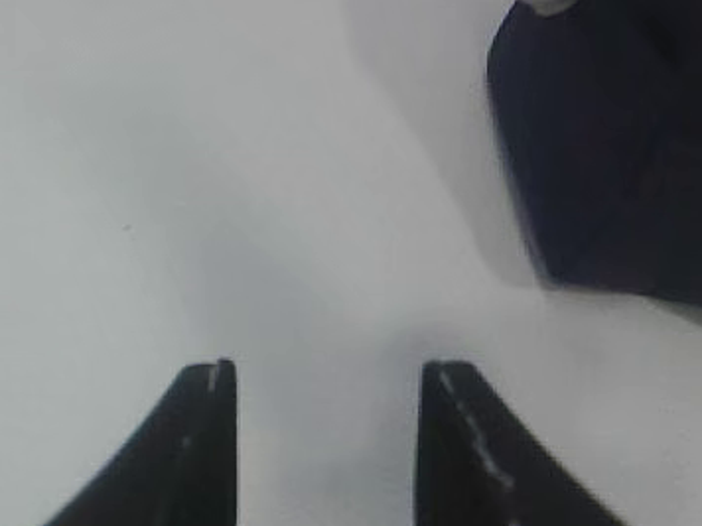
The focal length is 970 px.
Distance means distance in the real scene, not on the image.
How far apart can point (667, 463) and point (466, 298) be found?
12.4cm

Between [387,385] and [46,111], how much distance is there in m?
0.249

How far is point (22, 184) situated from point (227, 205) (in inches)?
4.24

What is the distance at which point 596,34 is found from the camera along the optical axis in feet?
1.593

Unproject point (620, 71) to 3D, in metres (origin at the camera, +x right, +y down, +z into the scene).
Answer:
(0.130, -0.093, 0.471)

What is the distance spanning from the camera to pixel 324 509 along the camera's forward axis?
1.372 feet

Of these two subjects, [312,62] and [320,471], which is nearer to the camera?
[320,471]

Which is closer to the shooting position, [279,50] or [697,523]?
[697,523]

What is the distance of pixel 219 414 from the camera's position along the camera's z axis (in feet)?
0.340

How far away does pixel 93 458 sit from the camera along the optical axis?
0.408 metres

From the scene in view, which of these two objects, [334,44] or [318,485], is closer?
[318,485]

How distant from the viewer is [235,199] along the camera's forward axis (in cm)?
52.9

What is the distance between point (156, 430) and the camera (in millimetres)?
99

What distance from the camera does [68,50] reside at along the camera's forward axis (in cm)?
58.0

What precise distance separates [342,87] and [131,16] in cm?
14.6

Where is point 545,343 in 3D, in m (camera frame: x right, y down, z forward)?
(0.100, 0.041, 0.514)

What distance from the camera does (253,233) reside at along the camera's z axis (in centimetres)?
51.5

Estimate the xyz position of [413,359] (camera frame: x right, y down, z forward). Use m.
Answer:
(0.030, 0.047, 0.483)

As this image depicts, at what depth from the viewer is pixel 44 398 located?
0.420 meters

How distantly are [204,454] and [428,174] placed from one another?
49.8 cm

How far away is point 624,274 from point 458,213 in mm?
102
